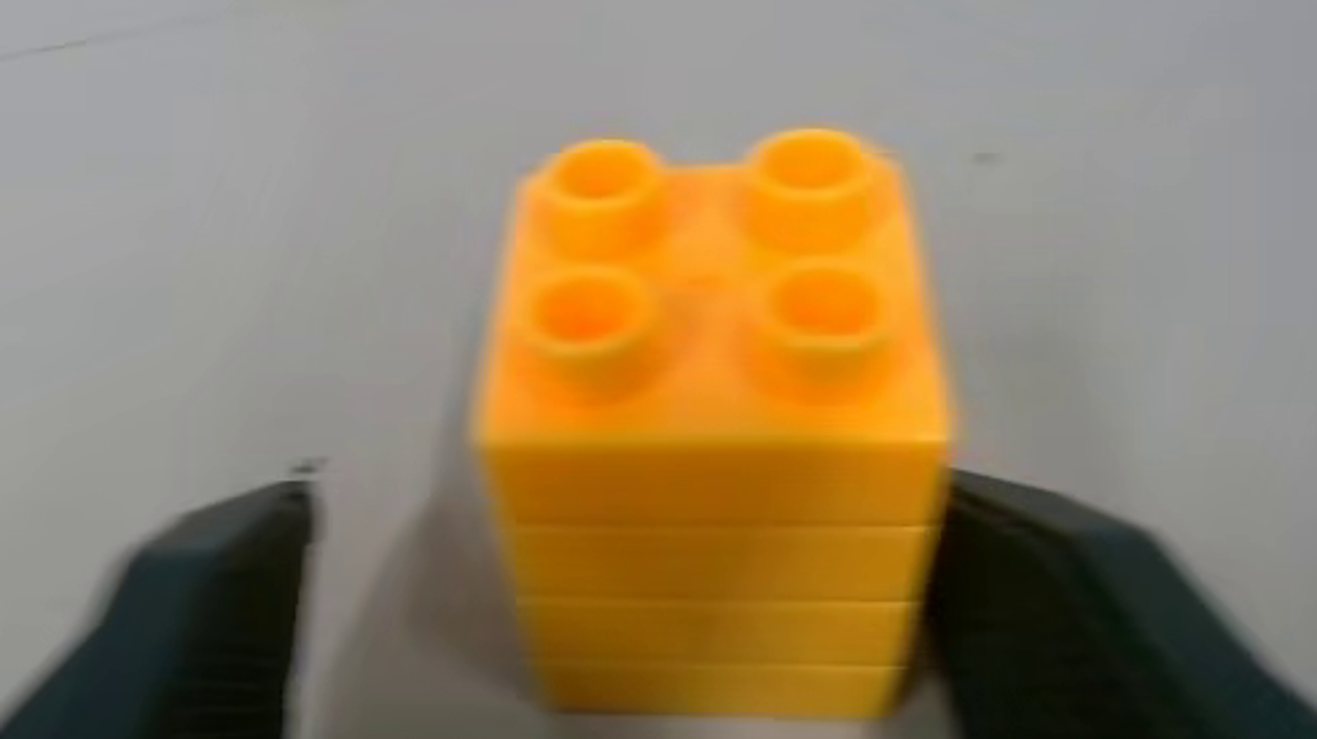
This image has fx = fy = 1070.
(1) How long is the cube located at (716,415), measured along its longest visible side?
Solution: The estimate for the length of the cube located at (716,415) is 48 millimeters.
(2) Please work out how wide the cube located at (716,415) is.
Solution: A gripper closing on the cube located at (716,415) needs an opening of about 32 millimeters.
(3) How far does the cube located at (716,415) lie from the point of view of this shot?
Solution: The camera sees the cube located at (716,415) at a depth of 73 millimeters.
